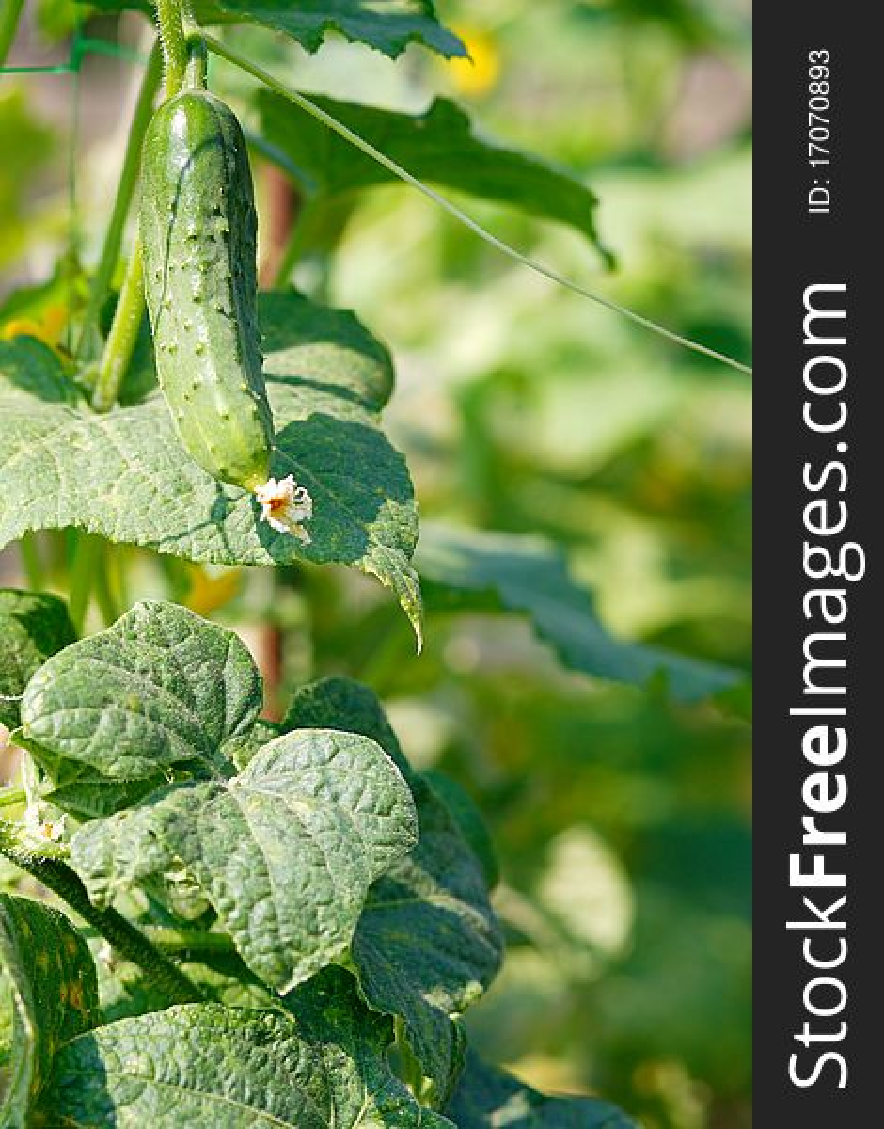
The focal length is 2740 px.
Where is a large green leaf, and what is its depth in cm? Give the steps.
Pixel: (241, 1067)
Edge pixels: (53, 1079), (384, 1064)
Apparent span = sqrt((384 - 53)**2 + (1079 - 1064)**2) = 331 px
Actual span ~ 8.7 cm
Depth = focal length * actual span / apparent span = 2740 * 8.7 / 331 = 72.0 cm
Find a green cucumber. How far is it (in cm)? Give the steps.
Pixel: (205, 286)
Edge pixels: (187, 91), (232, 482)
Apparent span = sqrt((232 - 187)**2 + (482 - 91)**2) = 394 px
Actual span ~ 10.7 cm
Depth = focal length * actual span / apparent span = 2740 * 10.7 / 394 = 74.4 cm
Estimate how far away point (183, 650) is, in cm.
73.5
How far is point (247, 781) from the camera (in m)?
0.714
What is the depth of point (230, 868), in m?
0.682
